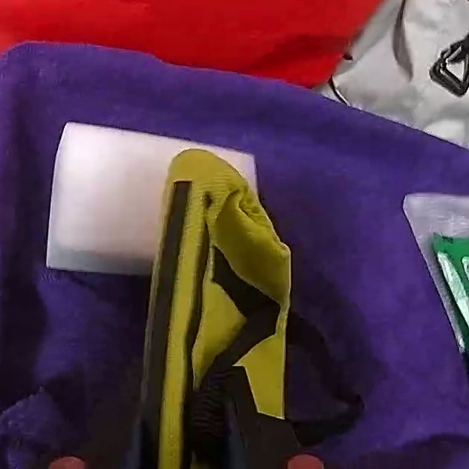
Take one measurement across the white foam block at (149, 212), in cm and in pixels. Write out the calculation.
True size ≈ 5.4 cm
Endpoints: (141, 275), (161, 136)
Size in pixels = √((161 − 141)² + (275 − 136)²) = 140 px
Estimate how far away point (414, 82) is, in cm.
25.0
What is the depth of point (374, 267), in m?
0.237
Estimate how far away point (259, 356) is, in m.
0.135
